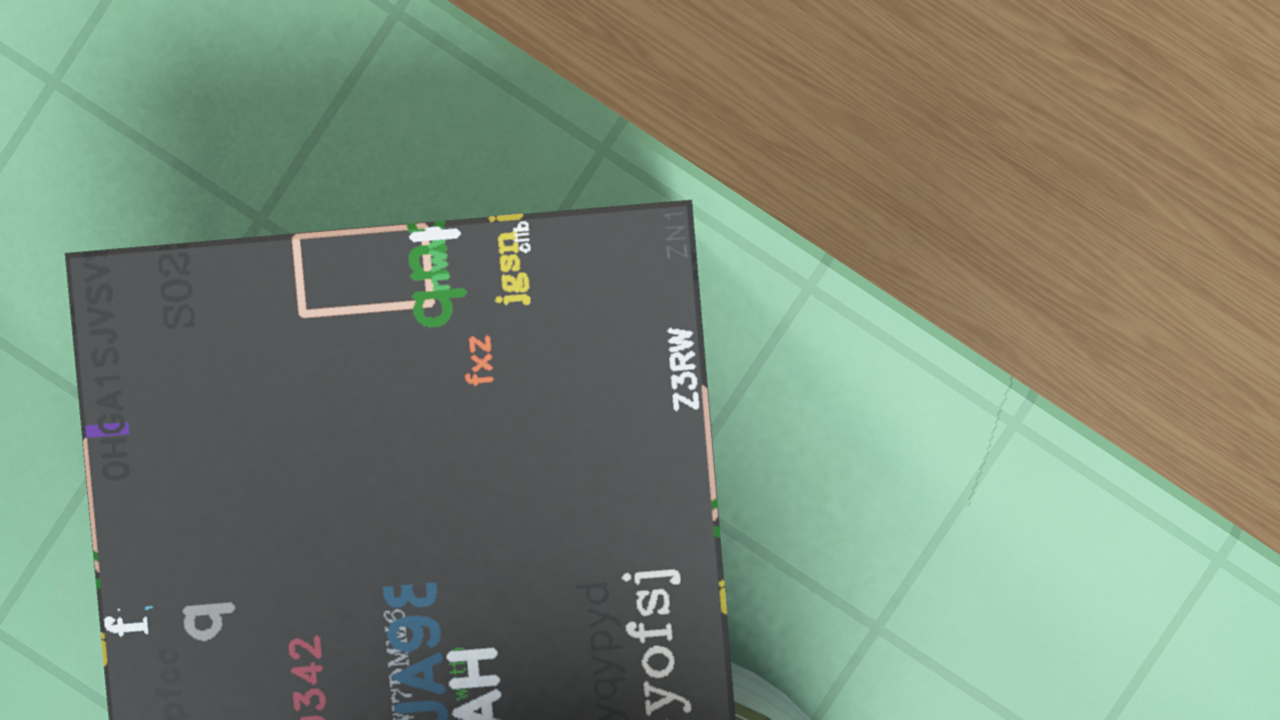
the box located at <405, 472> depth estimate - 29.5 centimeters.
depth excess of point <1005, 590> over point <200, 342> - 11.9 centimeters.
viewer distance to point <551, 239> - 29.3 centimeters.
